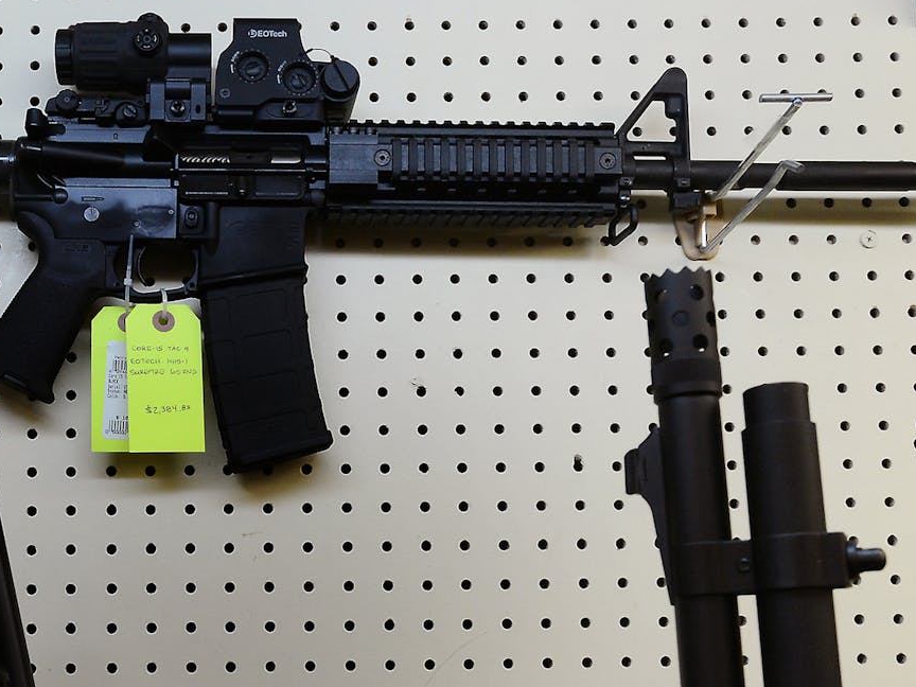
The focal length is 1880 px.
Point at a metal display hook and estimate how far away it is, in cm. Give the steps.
Location: (709, 209)
Edges: (688, 257), (810, 94)
Span in pixels = sqrt((810 - 688)**2 + (257 - 94)**2) = 204 px
Actual span ~ 12.5 cm
Depth = focal length * actual span / span in pixels = 1880 * 12.5 / 204 = 115.2 cm
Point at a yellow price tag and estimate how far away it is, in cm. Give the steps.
Location: (165, 380)
Edges: (161, 305), (169, 452)
Span in pixels = sqrt((169 - 161)**2 + (452 - 305)**2) = 147 px
Actual span ~ 8.6 cm
Depth = focal length * actual span / span in pixels = 1880 * 8.6 / 147 = 110.0 cm
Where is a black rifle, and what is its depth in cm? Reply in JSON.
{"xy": [179, 194], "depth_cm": 111.8}
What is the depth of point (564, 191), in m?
1.111
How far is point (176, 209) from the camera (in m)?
1.118
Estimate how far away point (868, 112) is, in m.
1.174
